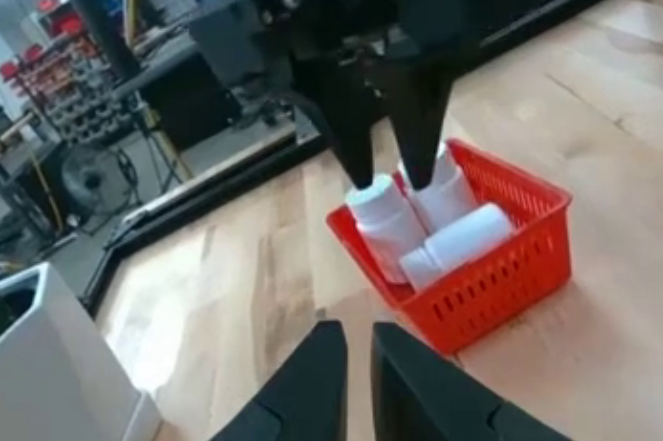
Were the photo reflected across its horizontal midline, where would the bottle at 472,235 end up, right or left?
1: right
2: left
1
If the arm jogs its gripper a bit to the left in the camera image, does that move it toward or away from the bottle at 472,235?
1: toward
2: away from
2
